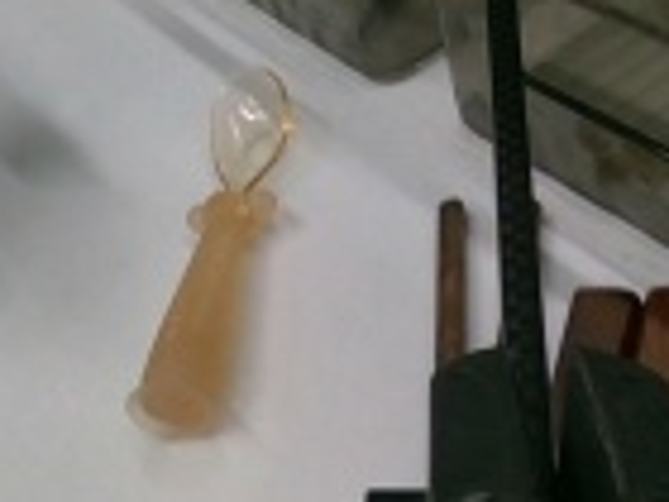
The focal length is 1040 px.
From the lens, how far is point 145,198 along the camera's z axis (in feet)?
1.081

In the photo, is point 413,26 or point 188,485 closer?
point 188,485

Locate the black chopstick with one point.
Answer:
(508, 188)

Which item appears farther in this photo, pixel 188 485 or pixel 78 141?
pixel 78 141

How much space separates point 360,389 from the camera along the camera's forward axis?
24.8 centimetres

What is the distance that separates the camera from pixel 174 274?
0.979 ft

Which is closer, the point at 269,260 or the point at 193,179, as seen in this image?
the point at 269,260

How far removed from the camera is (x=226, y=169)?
31.3 cm

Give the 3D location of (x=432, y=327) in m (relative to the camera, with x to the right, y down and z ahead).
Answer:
(0.025, 0.019, 0.256)

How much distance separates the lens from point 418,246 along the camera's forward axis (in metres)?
0.279

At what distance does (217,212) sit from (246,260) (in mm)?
16

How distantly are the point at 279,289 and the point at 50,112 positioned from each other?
0.473 feet

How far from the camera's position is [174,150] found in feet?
1.128

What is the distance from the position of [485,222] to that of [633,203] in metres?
0.041

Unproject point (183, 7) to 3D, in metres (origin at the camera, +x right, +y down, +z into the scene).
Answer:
(-0.056, -0.091, 0.412)

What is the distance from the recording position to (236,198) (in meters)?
0.297

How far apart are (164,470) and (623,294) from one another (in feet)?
0.376

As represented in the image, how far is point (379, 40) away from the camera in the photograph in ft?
1.080
